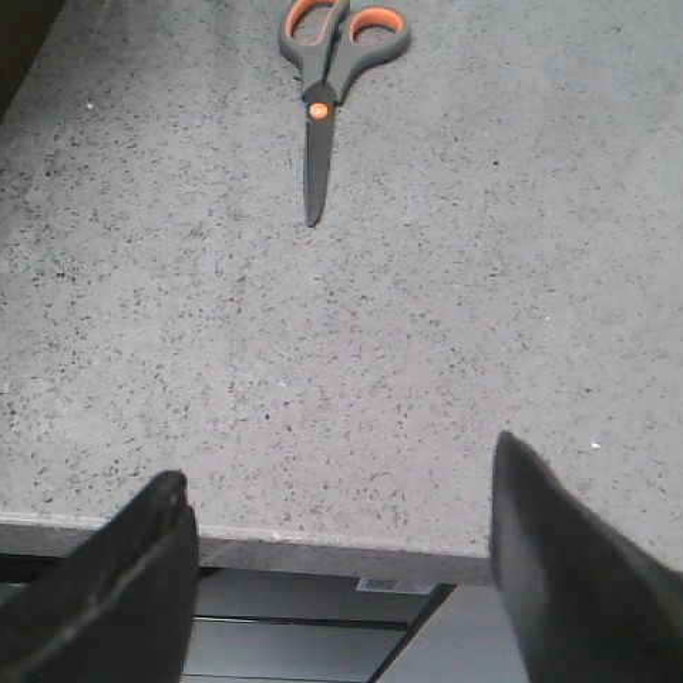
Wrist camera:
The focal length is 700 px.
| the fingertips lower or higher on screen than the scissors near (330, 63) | lower |
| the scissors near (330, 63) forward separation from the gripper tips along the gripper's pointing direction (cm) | 34.8 |
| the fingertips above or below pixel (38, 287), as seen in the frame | below |
